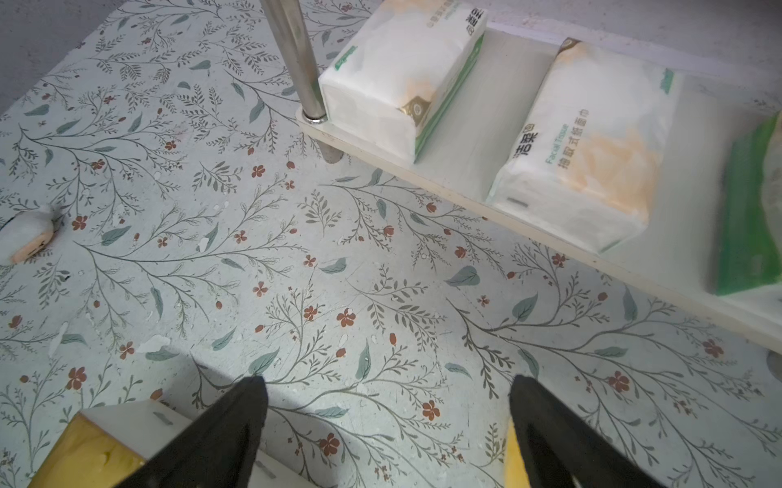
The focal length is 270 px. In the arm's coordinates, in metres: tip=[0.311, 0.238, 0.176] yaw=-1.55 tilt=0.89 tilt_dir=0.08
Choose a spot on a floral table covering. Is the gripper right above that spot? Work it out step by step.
Floral table covering: at (232, 258)
Spot straight below the gripper: (401, 381)
Error right in the image: about -0.180 m
Error up in the image: about 0.110 m
Image right, in the arm's axes = (cos(yaw), sin(yaw)) = (cos(-1.55), sin(-1.55)) = (0.021, -1.000)
Image up, in the arm's axes = (-sin(yaw), cos(yaw)) = (1.000, 0.021)
Move = error right * image right + error up * image up = -0.180 * (0.021, -1.000) + 0.110 * (1.000, 0.021) = (0.106, 0.182) m
Target = tip + move = (0.311, 0.238) + (0.106, 0.182) = (0.417, 0.420) m
Distance to move = sqrt(0.106^2 + 0.182^2) = 0.211 m
Lined up (within 0.02 m)? 0.211 >= 0.02, so no
